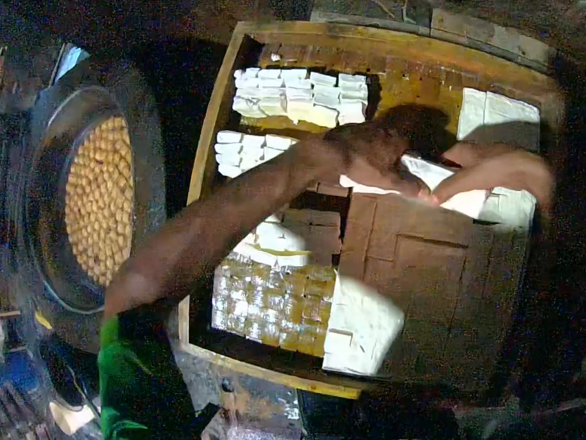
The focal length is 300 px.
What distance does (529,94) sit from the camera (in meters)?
0.377

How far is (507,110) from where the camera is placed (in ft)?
1.258

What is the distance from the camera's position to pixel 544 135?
0.364 m

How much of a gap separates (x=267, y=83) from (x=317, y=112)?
100mm

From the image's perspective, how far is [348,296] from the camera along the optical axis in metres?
0.450

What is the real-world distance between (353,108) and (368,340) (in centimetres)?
36.4

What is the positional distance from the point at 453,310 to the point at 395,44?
457 millimetres

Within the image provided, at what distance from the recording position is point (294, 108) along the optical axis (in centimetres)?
44.4

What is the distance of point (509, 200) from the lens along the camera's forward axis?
0.385 metres

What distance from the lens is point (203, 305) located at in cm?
53.5

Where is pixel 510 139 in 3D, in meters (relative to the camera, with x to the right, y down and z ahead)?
(0.348, -0.135, 0.382)

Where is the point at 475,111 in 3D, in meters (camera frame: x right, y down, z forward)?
(0.286, -0.179, 0.396)

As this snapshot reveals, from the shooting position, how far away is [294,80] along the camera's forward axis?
43.5cm

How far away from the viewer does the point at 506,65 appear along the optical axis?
38.6cm

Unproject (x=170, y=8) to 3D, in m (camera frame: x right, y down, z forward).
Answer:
(-0.457, -0.690, 0.766)

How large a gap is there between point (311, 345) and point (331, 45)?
1.699 ft

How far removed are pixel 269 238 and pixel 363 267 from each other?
15.0 cm

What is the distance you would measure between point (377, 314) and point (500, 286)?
0.686 feet
